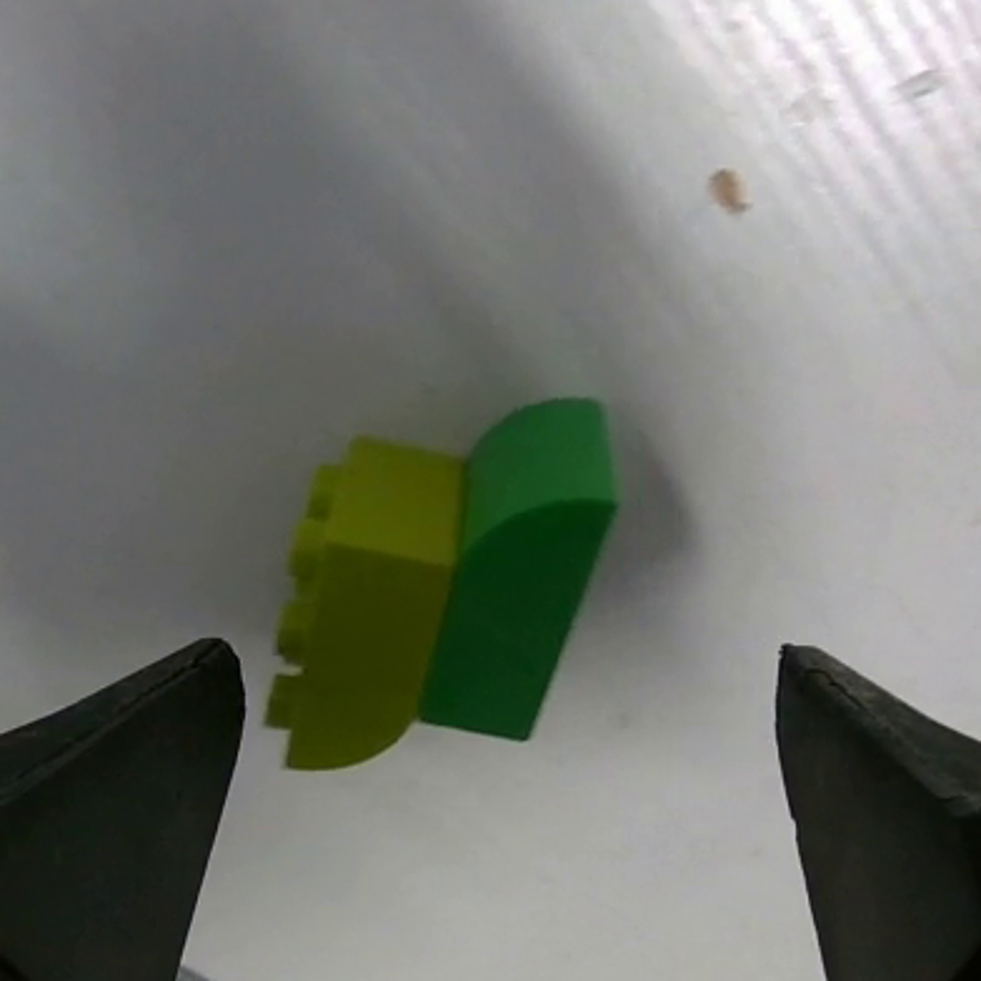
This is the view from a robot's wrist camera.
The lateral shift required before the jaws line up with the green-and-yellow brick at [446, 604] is 0.8 cm left.
